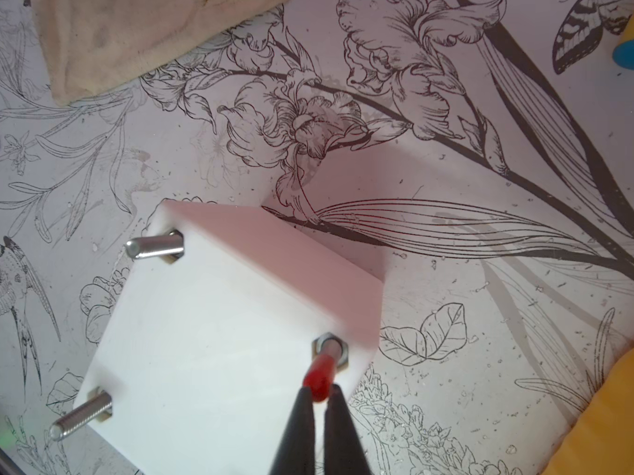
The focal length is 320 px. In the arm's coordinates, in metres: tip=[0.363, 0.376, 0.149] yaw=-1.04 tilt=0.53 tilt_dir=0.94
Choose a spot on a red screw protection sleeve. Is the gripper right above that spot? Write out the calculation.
Red screw protection sleeve: at (320, 377)
Where the gripper would land: (333, 371)
Error right in the image ≈ 0.000 m
Error up in the image ≈ 0.007 m
Image right, in the arm's axes = (cos(yaw), sin(yaw)) = (cos(-1.04), sin(-1.04)) = (0.506, -0.862)
Image up, in the arm's axes = (-sin(yaw), cos(yaw)) = (0.862, 0.506)
Move = error right × image right + error up × image up = 0.000 × (0.506, -0.862) + 0.007 × (0.862, 0.506) = (0.006, 0.004) m
Goal = tip + move = (0.363, 0.376) + (0.006, 0.004) = (0.369, 0.380) m
Length of the move = √(0.006² + 0.004²) = 0.007 m
Lined up (within 0.02 m)? 0.007 < 0.02, so yes
